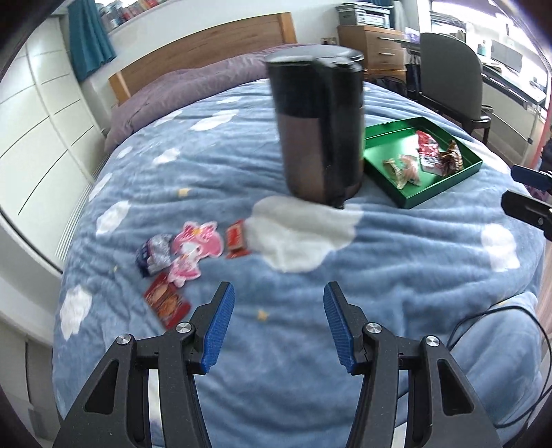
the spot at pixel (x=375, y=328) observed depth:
7.3 centimeters
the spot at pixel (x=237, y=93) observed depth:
83.5 centimeters
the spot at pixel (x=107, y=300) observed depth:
30.0 centimeters
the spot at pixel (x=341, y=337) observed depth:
8.1 centimeters
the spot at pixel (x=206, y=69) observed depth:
98.6 centimeters
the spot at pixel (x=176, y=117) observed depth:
82.7 centimeters
